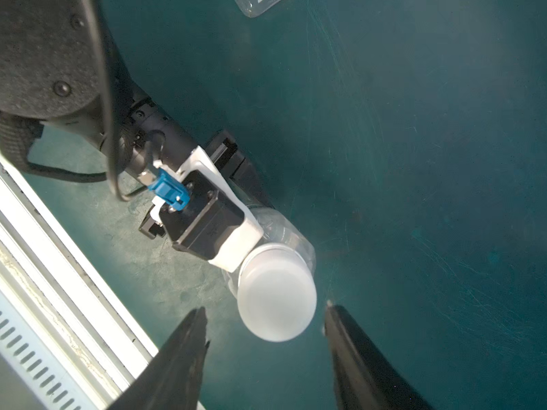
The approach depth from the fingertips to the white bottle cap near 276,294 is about 2.0 centimetres.
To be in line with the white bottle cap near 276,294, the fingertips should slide 0.6 centimetres to the right.
